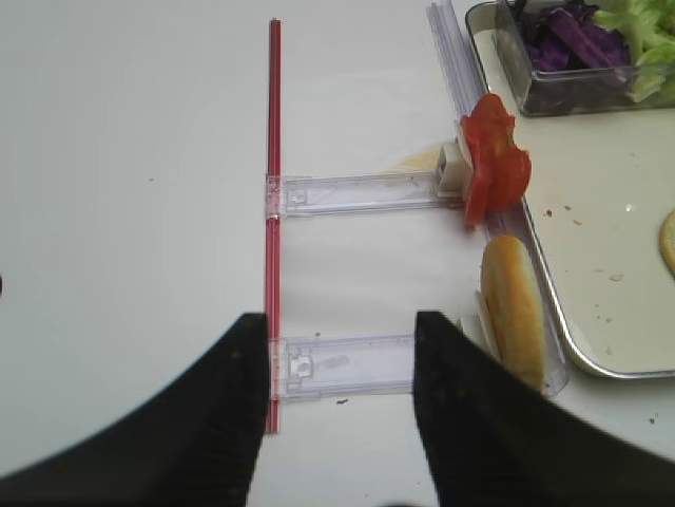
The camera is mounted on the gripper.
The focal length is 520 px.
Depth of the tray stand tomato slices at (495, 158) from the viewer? 366 millimeters
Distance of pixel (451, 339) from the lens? 101 millimeters
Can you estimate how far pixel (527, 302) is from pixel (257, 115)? 297 millimeters
